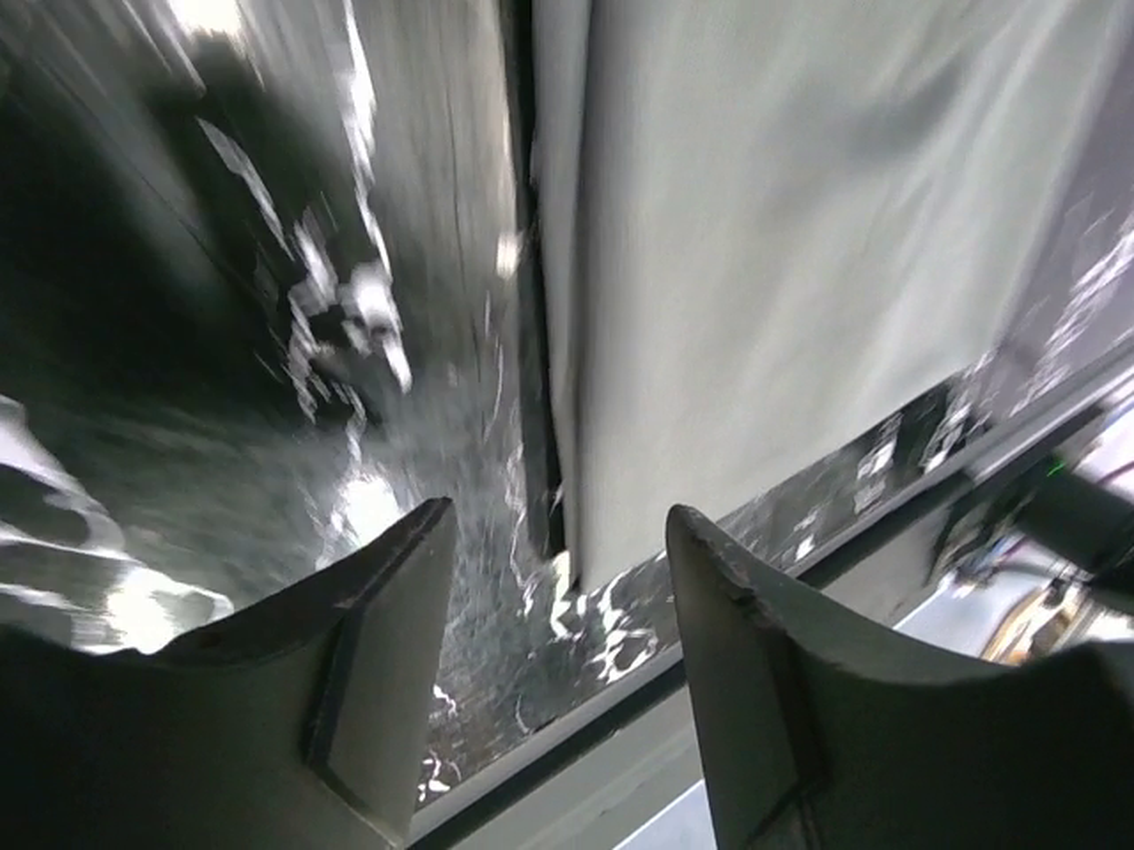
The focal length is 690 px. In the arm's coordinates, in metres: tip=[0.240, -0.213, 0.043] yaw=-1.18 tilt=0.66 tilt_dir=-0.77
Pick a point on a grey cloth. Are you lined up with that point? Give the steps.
Grey cloth: pixel (801, 195)
Going straight down, the gripper lands at: (481, 442)
Gap right in the image ~ 0.099 m
Gap up in the image ~ 0.047 m
Image right, in the arm's axes = (cos(yaw), sin(yaw)) = (cos(-1.18), sin(-1.18)) = (0.381, -0.925)
Image up, in the arm's axes = (-sin(yaw), cos(yaw)) = (0.925, 0.381)
Move = gap right * image right + gap up * image up = 0.099 * (0.381, -0.925) + 0.047 * (0.925, 0.381) = (0.081, -0.074) m
Goal = tip + move = (0.240, -0.213) + (0.081, -0.074) = (0.321, -0.287) m
Distance to move = sqrt(0.081**2 + (-0.074)**2) = 0.110 m
Lined up (within 0.02 m)? 0.110 >= 0.02, so no
